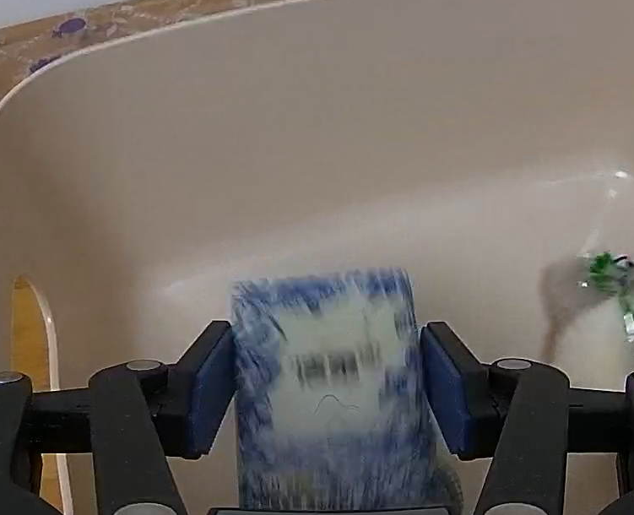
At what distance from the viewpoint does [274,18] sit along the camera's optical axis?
0.674 ft

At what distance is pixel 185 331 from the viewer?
0.858 ft

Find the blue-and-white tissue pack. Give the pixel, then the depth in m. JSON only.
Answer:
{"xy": [333, 383], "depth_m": 0.135}

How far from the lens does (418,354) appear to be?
0.453 ft

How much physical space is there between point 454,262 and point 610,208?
3.57 inches

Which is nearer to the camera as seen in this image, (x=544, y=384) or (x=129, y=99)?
(x=544, y=384)

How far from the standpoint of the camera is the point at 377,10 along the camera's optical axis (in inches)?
8.46

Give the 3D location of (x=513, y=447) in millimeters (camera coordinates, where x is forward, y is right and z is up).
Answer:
(79, 26, -26)

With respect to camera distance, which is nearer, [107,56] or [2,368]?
[2,368]

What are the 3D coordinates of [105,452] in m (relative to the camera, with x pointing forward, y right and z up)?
(0.078, -0.028, -0.026)

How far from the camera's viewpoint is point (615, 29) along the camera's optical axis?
246 millimetres

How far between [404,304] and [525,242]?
0.509 feet

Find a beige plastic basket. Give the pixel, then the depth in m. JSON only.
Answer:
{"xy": [418, 54], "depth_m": 0.233}

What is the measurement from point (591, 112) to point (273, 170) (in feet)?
0.513

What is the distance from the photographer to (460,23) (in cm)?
22.8

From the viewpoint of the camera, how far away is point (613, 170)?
29.6cm

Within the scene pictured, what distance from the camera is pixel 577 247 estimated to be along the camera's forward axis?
0.277m

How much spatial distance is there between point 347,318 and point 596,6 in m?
0.190

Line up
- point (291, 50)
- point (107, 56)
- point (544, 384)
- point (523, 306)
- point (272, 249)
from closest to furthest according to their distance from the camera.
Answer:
point (544, 384)
point (107, 56)
point (291, 50)
point (523, 306)
point (272, 249)
